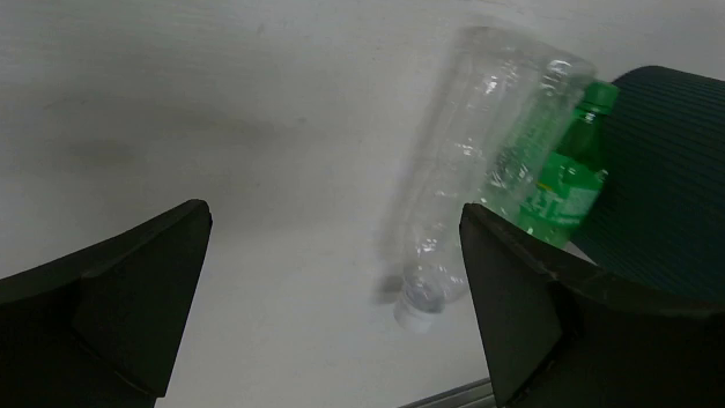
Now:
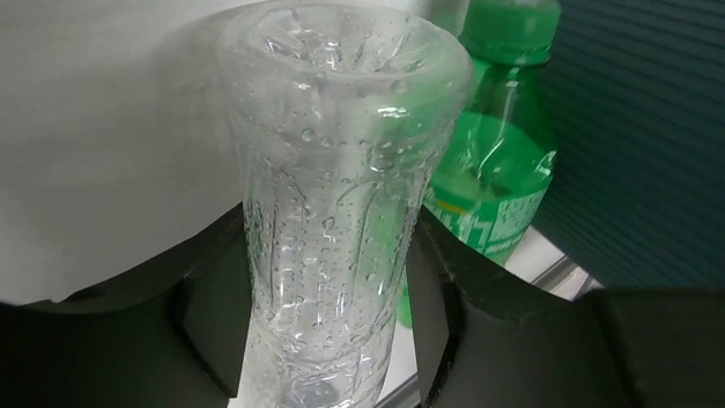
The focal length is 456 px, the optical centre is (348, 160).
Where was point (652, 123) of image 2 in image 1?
[665, 164]
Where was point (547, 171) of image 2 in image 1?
[600, 181]
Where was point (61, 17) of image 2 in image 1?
[419, 32]
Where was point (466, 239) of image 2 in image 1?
[548, 208]
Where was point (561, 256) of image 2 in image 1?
hidden
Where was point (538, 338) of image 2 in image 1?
on the gripper
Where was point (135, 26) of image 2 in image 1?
[437, 44]
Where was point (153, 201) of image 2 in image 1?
[402, 129]
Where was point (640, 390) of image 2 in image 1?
on the gripper
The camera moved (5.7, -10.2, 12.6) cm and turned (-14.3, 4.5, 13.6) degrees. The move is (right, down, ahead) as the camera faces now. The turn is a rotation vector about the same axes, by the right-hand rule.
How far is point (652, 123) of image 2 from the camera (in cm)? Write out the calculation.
Match in image 1: (665, 164)
Lens distortion: small
Without the rotation = (665, 164) rotated by (14.3, -4.5, -13.6) degrees = (607, -20)
Shift in y = -20 - 123 = -143 px
Pixels from centre = -20 - 160 = -180 px
Depth = (focal length * move down - pixels from centre * move ahead) / shift = (456 * (-10.2) - (-180) * 12.6) / (-143) = (-4651.2 - (-2268)) / (-143) = -2383.2 / (-143) = 16.7 cm
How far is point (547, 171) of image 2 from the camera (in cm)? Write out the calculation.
Match in image 1: (600, 181)
Lens distortion: small
Without the rotation = (600, 181) rotated by (14.3, -4.5, -13.6) degrees = (548, 12)
Shift in y = 12 - 171 = -159 px
Pixels from centre = 12 - 160 = -148 px
Depth = (focal length * move down - pixels from centre * move ahead) / shift = (456 * (-10.2) - (-148) * 12.6) / (-159) = (-4651.2 - (-1864.8)) / (-159) = -2786.4 / (-159) = 17.5 cm
